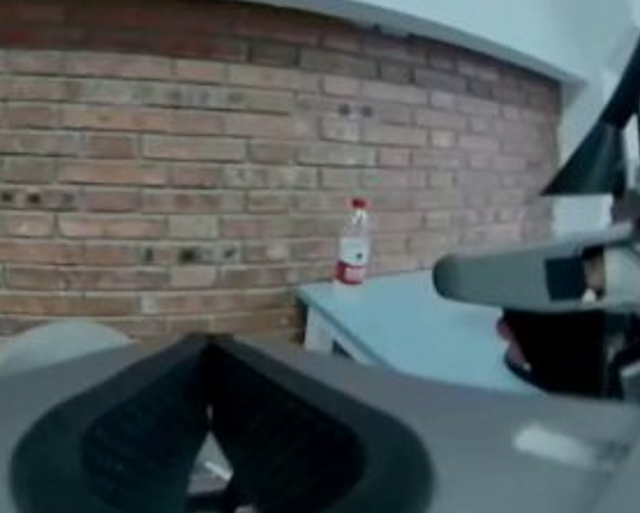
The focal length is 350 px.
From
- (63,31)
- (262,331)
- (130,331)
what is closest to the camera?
(63,31)

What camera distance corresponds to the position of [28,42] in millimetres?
446

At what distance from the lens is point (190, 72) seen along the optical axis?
63.9cm

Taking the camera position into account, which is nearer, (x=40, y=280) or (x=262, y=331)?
(x=40, y=280)

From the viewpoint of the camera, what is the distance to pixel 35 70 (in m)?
0.47

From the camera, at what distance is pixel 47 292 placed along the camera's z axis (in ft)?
2.00

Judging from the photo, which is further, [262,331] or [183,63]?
[262,331]

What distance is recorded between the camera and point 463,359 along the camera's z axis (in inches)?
25.49

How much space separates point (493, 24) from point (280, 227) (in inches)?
33.44

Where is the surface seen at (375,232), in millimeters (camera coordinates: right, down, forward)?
(151, -64, 990)

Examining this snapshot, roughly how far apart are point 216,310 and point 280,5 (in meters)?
0.75

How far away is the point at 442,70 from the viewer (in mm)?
994

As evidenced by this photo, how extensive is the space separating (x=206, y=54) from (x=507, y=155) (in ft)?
3.58

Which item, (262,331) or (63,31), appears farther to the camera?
(262,331)

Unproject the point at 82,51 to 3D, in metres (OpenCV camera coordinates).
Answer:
(-0.467, -0.410, 0.510)

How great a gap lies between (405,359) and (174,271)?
49.5cm

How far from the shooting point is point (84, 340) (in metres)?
0.48

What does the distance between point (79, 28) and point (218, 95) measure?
0.34 meters

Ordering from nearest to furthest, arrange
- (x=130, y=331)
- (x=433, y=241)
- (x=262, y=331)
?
1. (x=130, y=331)
2. (x=262, y=331)
3. (x=433, y=241)

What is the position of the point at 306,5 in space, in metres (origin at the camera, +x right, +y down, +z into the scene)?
(0.003, -0.553, 0.668)

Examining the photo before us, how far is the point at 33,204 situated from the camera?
1.801ft

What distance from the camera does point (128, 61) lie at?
0.56 meters

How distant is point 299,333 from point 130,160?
0.61 metres
